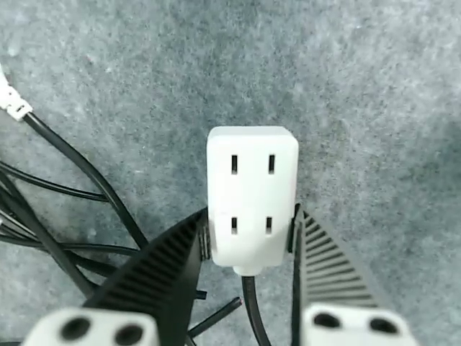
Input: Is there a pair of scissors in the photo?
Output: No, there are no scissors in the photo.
Input: wondering how long the white outlet socket at (252, 166) is
Output: Measured along its longest side, the white outlet socket at (252, 166) is about 5.9 cm.
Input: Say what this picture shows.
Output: A robot gripper's dark ridged fingers are on either side of a white power outlet block with a dark cord, above a mottled grey surface.
Input: Determine the physical width of the white outlet socket at (252, 166).
Output: In reality, the white outlet socket at (252, 166) is 3.2 cm wide.
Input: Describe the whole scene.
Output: A white outlet block with two pairs of slots sits between two dark, ridged gripper fingers. Several black cables lie on the left, one of them with a white end, and the background is a mottled grey surface.
